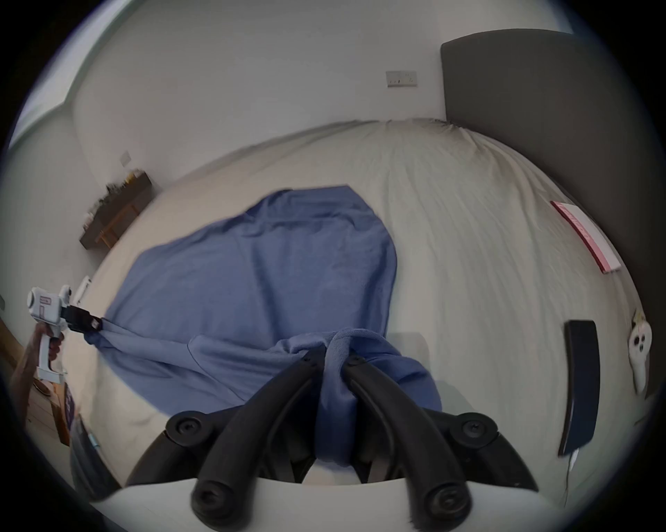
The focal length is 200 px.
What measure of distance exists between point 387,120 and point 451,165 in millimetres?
765

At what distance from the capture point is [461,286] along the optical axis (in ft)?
0.610

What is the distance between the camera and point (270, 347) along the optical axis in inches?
6.71

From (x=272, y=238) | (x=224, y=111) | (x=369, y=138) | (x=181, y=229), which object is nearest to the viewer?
(x=272, y=238)

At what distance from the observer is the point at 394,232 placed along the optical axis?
259 mm

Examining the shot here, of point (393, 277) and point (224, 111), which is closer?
point (393, 277)

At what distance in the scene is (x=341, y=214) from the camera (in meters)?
0.297

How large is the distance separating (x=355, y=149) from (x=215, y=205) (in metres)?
0.448

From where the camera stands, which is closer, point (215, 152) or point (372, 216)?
point (372, 216)

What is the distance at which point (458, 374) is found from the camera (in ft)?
0.431

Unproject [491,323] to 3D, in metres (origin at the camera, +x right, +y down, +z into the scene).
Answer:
(0.159, 0.058, 0.151)

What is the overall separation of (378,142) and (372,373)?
2.225 feet

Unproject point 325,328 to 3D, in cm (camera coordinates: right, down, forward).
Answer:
(-0.7, 5.8, 17.9)

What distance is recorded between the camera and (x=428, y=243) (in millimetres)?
236

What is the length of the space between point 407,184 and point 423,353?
0.308 m

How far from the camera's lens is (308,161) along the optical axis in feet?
1.728

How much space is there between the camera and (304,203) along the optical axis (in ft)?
1.086

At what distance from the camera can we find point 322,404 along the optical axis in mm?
79

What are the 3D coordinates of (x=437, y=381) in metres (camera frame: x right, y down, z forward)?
(0.088, 0.097, 0.133)

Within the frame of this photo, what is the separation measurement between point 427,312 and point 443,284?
40 mm

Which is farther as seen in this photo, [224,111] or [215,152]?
[215,152]

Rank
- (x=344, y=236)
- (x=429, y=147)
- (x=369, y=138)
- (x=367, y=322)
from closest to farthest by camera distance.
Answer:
1. (x=367, y=322)
2. (x=344, y=236)
3. (x=429, y=147)
4. (x=369, y=138)

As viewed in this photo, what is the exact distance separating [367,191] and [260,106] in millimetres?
1043
